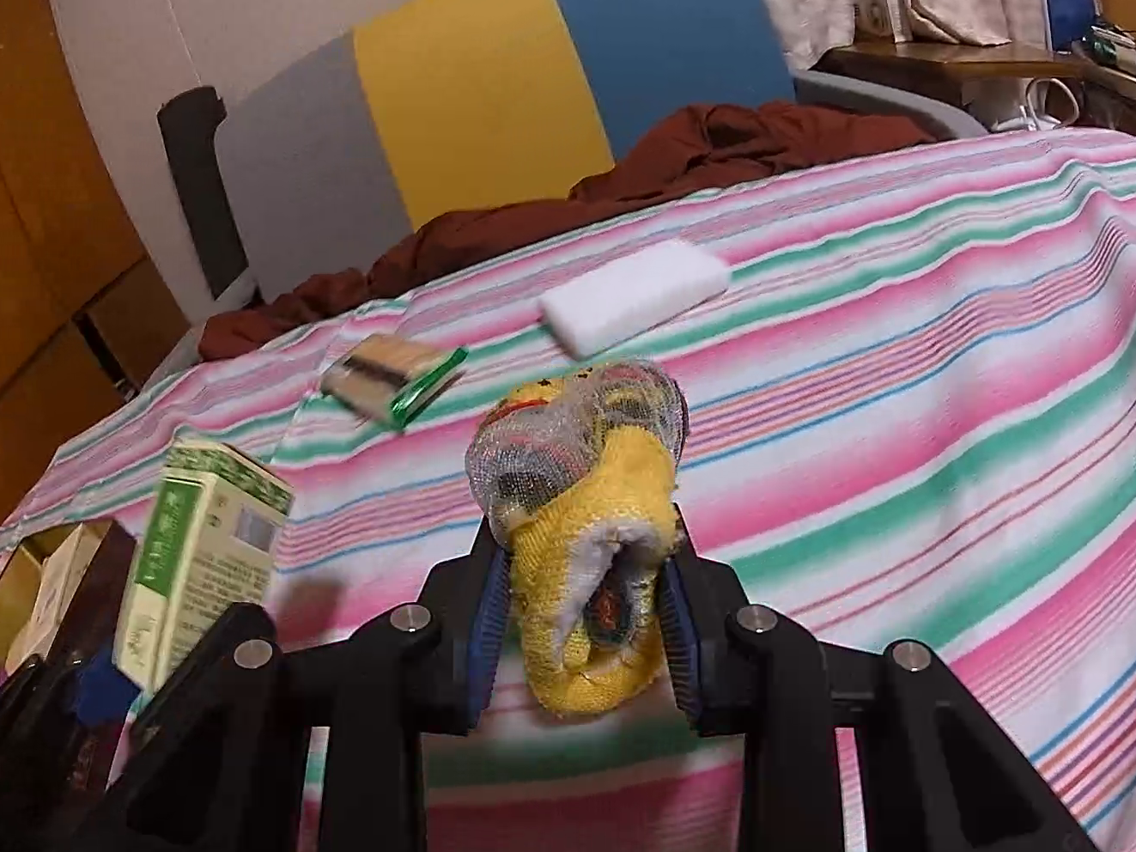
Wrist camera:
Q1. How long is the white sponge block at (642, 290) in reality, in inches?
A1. The length of the white sponge block at (642, 290) is about 3.9 in.

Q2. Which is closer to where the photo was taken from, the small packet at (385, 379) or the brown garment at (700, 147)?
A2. Out of the small packet at (385, 379) and the brown garment at (700, 147), closest to the camera is the small packet.

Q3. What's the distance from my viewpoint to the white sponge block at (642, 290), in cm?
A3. The white sponge block at (642, 290) has a depth from the camera of 27.4 cm.

